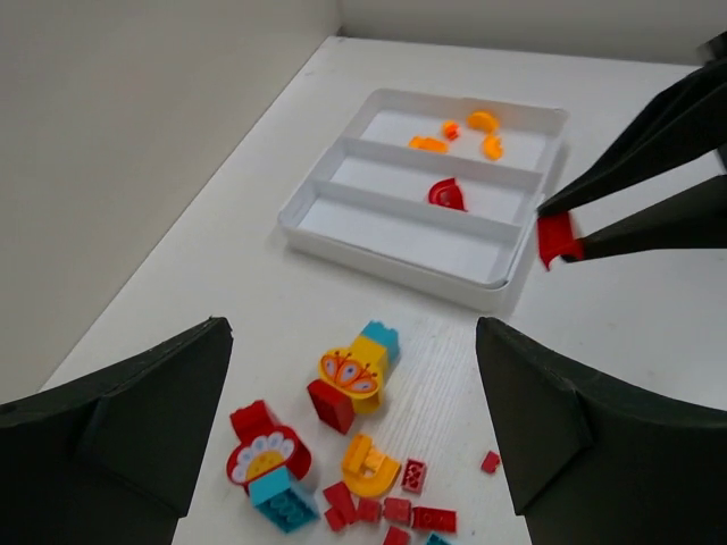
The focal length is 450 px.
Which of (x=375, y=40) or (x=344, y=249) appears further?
(x=375, y=40)

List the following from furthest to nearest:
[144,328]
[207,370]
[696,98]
[144,328] > [696,98] > [207,370]

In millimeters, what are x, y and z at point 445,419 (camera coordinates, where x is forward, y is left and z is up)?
(399, -71, -127)

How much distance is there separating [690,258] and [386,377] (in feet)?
1.070

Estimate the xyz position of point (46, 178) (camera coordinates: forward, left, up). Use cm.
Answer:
(43.6, 31.9, 9.9)

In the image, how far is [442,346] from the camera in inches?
17.18

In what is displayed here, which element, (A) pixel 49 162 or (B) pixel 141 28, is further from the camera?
(B) pixel 141 28

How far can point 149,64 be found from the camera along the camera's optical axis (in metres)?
0.500

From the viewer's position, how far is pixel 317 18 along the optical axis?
75.2cm

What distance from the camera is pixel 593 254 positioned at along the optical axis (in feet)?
0.649

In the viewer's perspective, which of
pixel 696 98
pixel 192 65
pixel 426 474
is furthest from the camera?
pixel 192 65

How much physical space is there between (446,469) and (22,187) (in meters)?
0.471

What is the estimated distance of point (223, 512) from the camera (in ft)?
1.277

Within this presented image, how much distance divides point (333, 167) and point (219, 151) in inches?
7.04

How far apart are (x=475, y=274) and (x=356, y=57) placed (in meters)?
0.478

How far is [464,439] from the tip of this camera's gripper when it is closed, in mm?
283

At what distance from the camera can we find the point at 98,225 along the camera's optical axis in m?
0.500

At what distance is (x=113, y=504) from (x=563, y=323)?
0.419 m

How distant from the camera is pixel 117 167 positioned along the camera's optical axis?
50.1cm

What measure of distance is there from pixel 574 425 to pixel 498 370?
1.78 inches

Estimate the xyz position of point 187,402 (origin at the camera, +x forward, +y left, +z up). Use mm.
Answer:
(117, 47, -33)

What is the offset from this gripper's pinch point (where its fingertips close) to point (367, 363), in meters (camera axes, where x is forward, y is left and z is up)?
(0.251, -0.006, -0.060)

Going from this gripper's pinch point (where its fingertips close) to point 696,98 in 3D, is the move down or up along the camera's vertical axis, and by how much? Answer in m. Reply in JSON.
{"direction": "up", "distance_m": 0.088}

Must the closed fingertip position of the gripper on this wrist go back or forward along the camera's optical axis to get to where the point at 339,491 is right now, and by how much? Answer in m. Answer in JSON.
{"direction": "forward", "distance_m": 0.219}

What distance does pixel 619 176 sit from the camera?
0.587 ft

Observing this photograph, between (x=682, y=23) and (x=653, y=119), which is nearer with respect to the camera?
(x=653, y=119)

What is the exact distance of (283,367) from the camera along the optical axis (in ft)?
1.495
